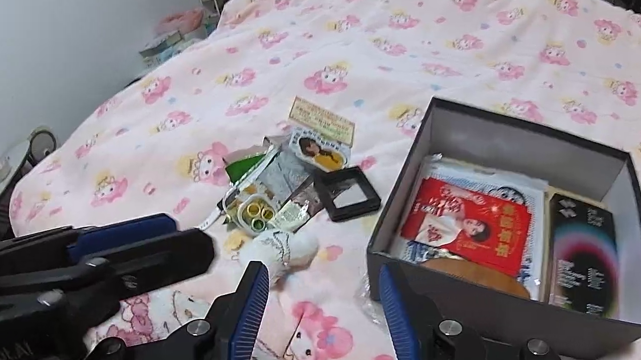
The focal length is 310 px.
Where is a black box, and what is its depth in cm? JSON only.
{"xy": [465, 122], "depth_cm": 36.4}
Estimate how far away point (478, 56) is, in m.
0.62
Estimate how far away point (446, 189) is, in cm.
34.7
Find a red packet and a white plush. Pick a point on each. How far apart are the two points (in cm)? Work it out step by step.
Red packet: pixel (481, 229), depth ≈ 30.1 cm
White plush: pixel (283, 251), depth ≈ 33.3 cm
Difference in the image plane ≈ 21.6 cm
Depth difference = 33.3 − 30.1 = 3.2 cm
Straight-line distance = √(difference in the image plane² + depth difference²) = √(21.6² + 3.2²) = 21.8 cm
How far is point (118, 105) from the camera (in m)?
0.64
